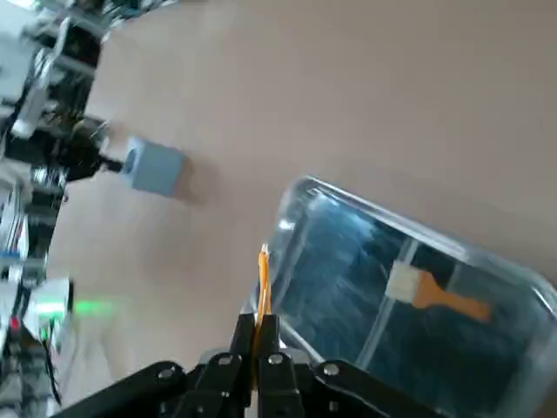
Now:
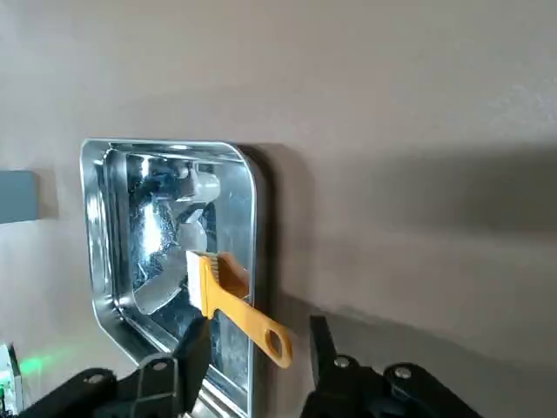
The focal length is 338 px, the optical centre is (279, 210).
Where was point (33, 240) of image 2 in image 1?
[152, 210]
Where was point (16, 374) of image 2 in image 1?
[68, 310]
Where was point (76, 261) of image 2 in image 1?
[211, 256]
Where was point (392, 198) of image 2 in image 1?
out of view
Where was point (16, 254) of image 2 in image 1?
[118, 210]
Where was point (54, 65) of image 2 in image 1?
[263, 85]
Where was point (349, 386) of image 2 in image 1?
on the gripper
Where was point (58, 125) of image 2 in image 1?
[243, 135]
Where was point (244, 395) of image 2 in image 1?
out of view
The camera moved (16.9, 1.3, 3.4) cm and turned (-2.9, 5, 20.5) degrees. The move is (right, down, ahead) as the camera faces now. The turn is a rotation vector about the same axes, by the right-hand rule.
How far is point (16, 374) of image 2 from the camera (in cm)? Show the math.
Same point in image 1: (68, 310)
Lens distortion: small
Corrected for the turn = (68, 310) rotated by (2.9, -5, -20.5) degrees = (78, 372)
Disparity in x = 78 - 16 = 62 px
Pixels from centre = 78 - 279 = -201 px
Depth = (focal length · move right - pixels from centre · move ahead) / disparity = (338 · 16.9 - (-201) · 3.4) / 62 = (5712.2 - (-683.4)) / 62 = 6395.6 / 62 = 103.2 cm
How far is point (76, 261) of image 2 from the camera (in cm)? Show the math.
Same point in image 1: (211, 256)
Lens distortion: small
Corrected for the turn = (211, 256) rotated by (2.9, -5, -20.5) degrees = (199, 266)
Disparity in x = 199 - 76 = 123 px
Pixels from centre = 199 - 279 = -80 px
Depth = (focal length · move right - pixels from centre · move ahead) / disparity = (338 · 16.9 - (-80) · 3.4) / 123 = (5712.2 - (-272)) / 123 = 5984.2 / 123 = 48.7 cm
